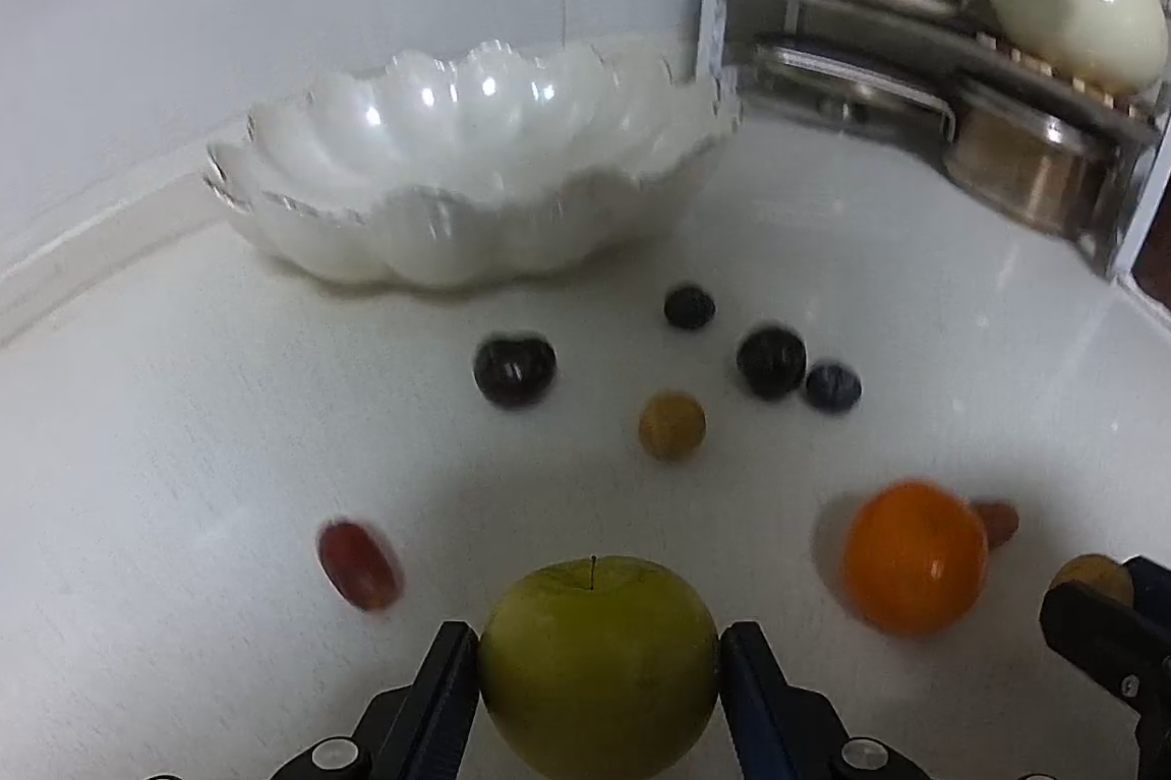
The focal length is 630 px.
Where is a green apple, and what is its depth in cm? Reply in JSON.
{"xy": [602, 650], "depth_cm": 10.3}
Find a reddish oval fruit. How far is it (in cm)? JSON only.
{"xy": [359, 567], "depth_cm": 17.0}
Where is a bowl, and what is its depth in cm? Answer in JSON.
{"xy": [501, 164], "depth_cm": 36.4}
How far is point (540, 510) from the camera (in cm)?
20.0
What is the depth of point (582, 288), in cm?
28.2
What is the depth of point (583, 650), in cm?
10.3
